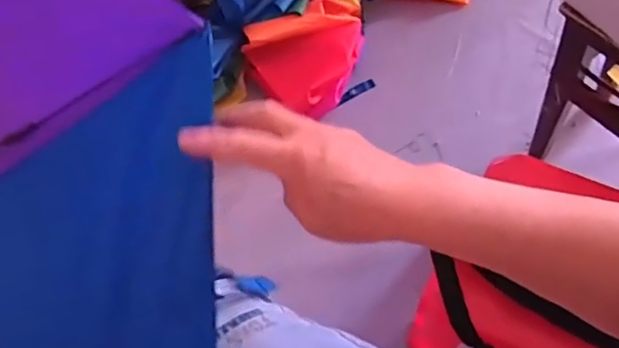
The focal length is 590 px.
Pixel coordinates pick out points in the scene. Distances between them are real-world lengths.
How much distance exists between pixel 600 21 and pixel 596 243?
0.359 meters

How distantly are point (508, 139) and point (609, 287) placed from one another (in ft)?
2.259

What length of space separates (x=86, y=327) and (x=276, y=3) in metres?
0.718

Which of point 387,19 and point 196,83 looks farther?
point 387,19

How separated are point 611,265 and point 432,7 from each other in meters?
0.892

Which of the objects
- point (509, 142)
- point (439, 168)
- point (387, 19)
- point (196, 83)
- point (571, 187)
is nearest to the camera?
point (439, 168)

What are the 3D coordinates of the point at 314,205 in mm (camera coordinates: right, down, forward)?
(5, 19, 384)

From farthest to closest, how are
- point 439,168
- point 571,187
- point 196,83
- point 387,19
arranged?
point 387,19 → point 571,187 → point 196,83 → point 439,168

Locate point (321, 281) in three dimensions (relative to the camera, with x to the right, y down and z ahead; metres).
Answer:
(0.026, 0.181, 1.054)

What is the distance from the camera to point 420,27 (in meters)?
1.146

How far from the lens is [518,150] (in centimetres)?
101.6

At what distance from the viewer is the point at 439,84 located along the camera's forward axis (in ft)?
3.580

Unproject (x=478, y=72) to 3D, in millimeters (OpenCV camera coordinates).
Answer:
(316, -188, 1064)

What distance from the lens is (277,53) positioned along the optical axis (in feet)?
3.432

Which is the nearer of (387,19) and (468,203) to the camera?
(468,203)

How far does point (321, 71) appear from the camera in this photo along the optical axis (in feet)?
3.356

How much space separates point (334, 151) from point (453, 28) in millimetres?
827

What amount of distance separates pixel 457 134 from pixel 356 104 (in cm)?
19.9

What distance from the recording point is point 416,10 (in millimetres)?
1165

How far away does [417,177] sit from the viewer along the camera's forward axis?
0.385 meters

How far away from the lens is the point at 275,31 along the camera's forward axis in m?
1.047

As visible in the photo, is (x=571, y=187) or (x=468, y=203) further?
(x=571, y=187)

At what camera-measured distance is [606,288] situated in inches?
14.49
